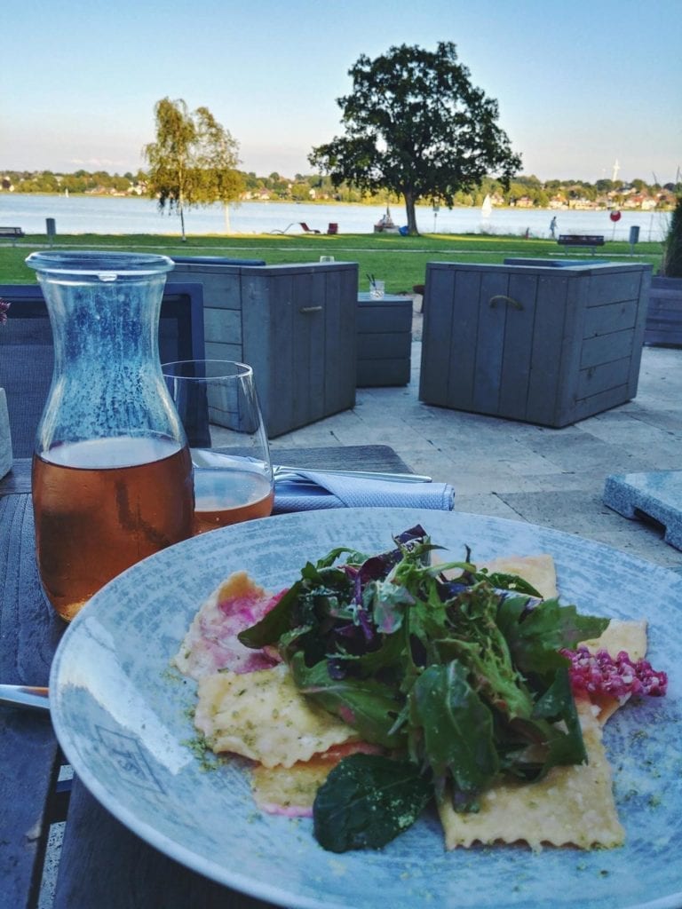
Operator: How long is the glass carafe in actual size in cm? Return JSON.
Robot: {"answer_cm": 19}
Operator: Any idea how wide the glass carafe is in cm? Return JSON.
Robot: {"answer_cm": 8}
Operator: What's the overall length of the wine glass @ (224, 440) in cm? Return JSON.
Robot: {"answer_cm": 10}
